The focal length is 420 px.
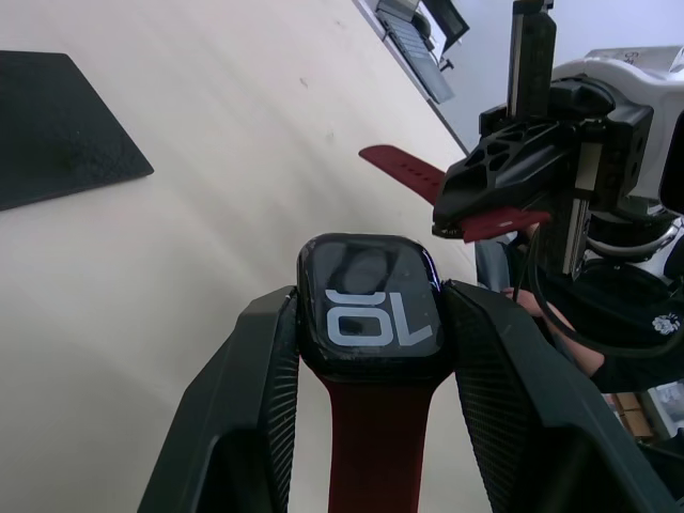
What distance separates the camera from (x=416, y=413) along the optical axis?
88mm

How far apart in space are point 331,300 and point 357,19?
54.9 centimetres

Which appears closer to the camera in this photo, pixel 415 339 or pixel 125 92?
pixel 415 339

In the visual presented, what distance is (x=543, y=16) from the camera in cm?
14.6

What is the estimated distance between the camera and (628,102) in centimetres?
15.5

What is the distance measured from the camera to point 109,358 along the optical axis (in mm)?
120

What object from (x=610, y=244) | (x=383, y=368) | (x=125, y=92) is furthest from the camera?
(x=610, y=244)

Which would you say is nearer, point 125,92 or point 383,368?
point 383,368

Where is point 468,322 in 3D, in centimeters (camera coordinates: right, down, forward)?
(2.6, 1.2, 8.3)

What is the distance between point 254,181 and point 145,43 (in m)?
0.083

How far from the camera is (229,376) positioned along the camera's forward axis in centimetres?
6.5

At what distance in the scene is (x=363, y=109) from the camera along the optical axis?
0.377m

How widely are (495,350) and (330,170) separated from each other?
0.717 ft

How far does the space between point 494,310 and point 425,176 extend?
0.107m

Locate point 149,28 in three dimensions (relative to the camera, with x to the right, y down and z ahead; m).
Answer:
(-0.092, -0.116, 0.206)

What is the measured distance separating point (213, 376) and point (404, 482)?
0.053 meters

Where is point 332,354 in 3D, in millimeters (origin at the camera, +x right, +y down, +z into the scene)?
(-1, 19, 83)

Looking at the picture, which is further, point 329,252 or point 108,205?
point 108,205

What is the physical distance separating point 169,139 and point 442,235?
0.126 meters

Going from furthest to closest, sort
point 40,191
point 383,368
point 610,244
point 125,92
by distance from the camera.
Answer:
point 610,244, point 125,92, point 40,191, point 383,368

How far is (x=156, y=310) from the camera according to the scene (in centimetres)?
13.8

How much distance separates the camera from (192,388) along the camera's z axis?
64mm

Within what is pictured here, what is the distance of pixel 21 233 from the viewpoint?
12.0cm
